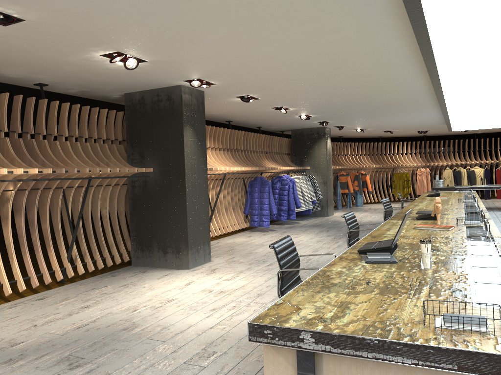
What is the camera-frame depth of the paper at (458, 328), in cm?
174.2
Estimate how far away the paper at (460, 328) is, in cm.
174.2
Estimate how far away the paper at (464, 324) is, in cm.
174.2
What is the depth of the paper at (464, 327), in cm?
174.2
